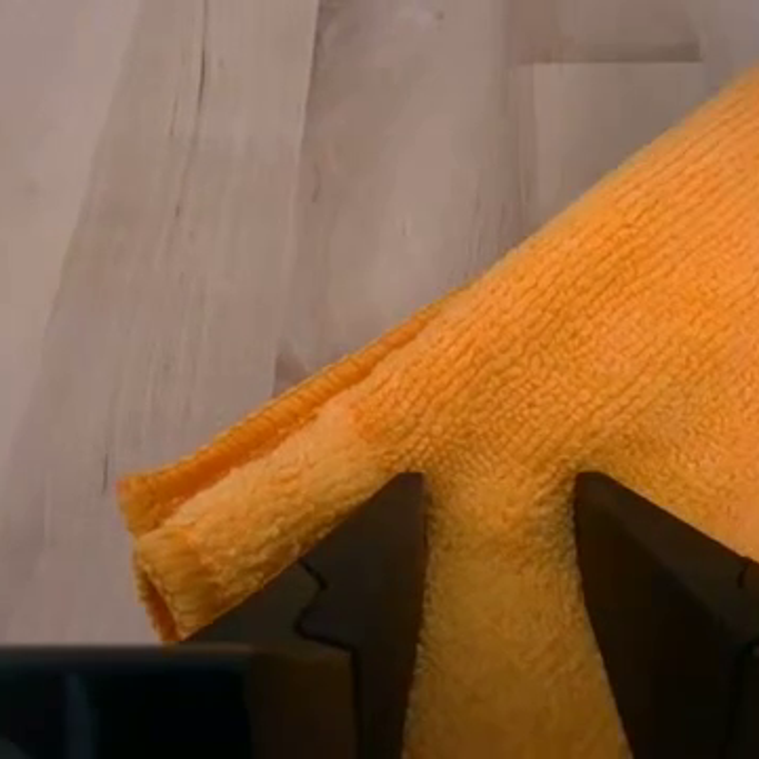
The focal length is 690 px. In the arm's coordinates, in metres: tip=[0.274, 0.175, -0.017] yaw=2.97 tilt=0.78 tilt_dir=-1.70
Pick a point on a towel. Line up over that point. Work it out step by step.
Towel: at (492, 553)
Going straight down, the gripper lands at: (511, 500)
Error right in the image ≈ -0.004 m
Error up in the image ≈ -0.009 m
Image right, in the arm's axes = (cos(yaw), sin(yaw)) = (cos(2.97), sin(2.97)) = (-0.985, 0.171)
Image up, in the arm's axes = (-sin(yaw), cos(yaw)) = (-0.171, -0.985)
Move = error right * image right + error up * image up = -0.004 * (-0.985, 0.171) + (-0.009) * (-0.171, -0.985) = (0.005, 0.008) m
Goal = tip + move = (0.274, 0.175) + (0.005, 0.008) = (0.279, 0.183) m
Length of the move = sqrt(0.005^2 + 0.008^2) = 0.009 m
Lined up to begin with (within 0.02 m)? 0.009 < 0.02, so yes
